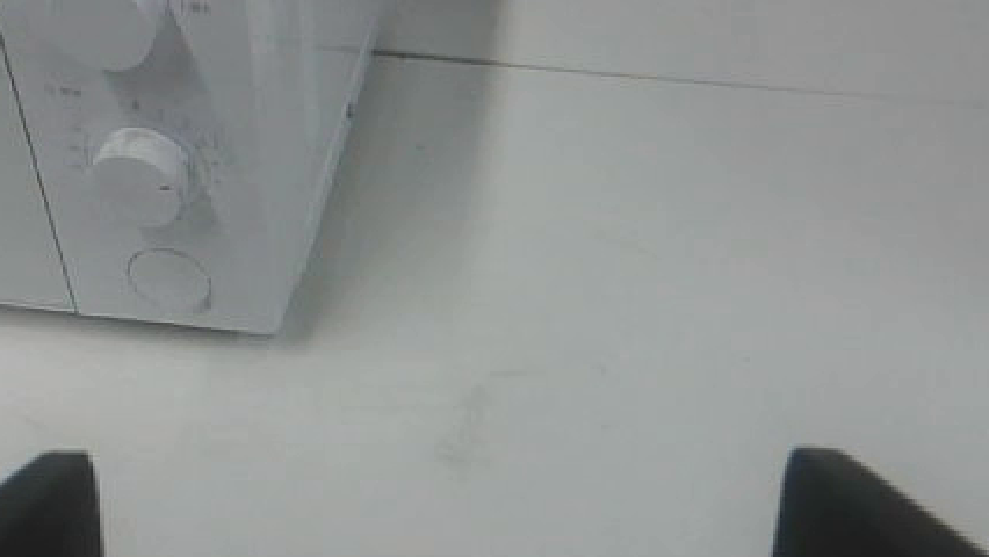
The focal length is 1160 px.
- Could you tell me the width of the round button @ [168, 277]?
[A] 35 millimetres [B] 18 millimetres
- [A]
